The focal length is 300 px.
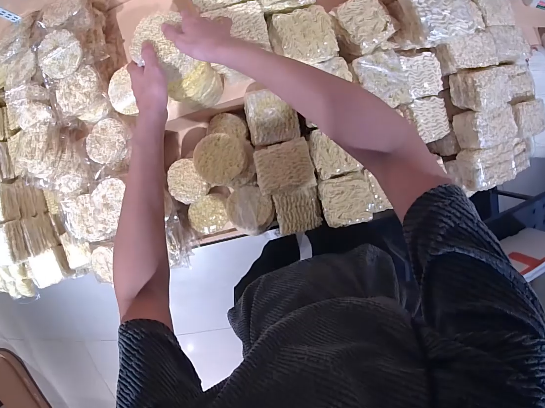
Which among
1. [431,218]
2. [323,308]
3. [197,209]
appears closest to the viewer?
[431,218]

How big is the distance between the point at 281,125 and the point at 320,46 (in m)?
0.196

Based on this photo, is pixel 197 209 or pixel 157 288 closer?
pixel 157 288

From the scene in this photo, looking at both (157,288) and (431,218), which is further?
(157,288)

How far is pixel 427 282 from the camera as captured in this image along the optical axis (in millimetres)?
248

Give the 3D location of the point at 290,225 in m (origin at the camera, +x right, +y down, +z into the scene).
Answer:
(0.045, 0.055, 0.771)

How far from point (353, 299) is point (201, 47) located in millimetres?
424

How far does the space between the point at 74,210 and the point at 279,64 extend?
627 millimetres

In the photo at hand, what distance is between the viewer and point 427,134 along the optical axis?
27.06 inches

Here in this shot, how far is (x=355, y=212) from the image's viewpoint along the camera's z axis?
2.251 feet

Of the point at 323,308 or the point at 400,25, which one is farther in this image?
the point at 400,25

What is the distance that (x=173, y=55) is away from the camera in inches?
17.47

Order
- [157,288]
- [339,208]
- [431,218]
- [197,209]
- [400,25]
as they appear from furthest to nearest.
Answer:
[197,209]
[339,208]
[400,25]
[157,288]
[431,218]

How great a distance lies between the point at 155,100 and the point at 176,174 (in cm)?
36.1

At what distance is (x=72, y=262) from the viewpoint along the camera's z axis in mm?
758

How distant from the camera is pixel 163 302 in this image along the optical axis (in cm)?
38.7

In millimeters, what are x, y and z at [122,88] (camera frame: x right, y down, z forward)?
(-313, -248, 553)

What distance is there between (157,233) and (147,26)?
14.34 inches

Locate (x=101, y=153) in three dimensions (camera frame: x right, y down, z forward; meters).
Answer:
(-0.395, -0.118, 0.618)

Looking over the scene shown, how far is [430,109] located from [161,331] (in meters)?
0.758

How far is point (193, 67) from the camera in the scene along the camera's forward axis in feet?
1.651

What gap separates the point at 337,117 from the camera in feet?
1.093

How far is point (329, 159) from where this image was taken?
27.05 inches
